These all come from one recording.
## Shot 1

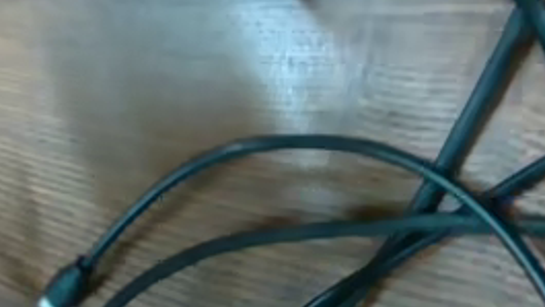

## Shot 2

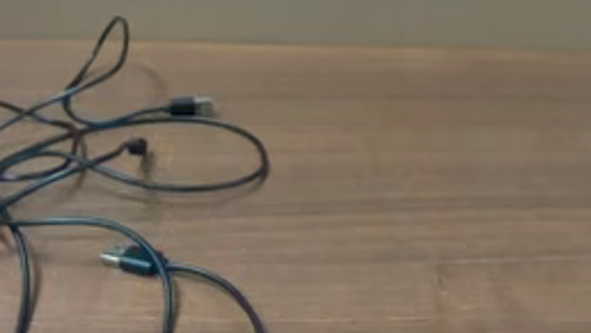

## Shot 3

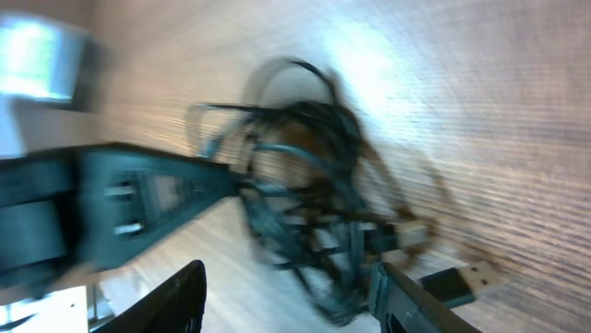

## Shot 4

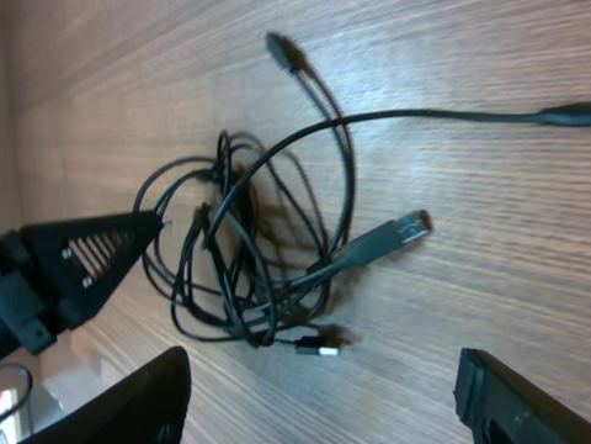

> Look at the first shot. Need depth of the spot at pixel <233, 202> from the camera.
approx. 180 mm
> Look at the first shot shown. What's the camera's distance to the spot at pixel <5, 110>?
approx. 236 mm
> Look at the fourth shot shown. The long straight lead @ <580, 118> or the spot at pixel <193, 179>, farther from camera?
the spot at pixel <193, 179>
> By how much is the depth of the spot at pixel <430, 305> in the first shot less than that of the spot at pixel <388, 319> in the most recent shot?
65 mm
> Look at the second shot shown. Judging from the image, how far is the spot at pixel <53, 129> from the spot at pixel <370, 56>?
approx. 250 mm
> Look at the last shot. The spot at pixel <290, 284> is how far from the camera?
approx. 245 mm
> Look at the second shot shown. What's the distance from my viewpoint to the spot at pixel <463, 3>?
approx. 603 mm
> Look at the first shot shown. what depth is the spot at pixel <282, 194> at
approx. 173 mm
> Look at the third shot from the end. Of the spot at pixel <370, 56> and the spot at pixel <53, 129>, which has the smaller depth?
the spot at pixel <53, 129>
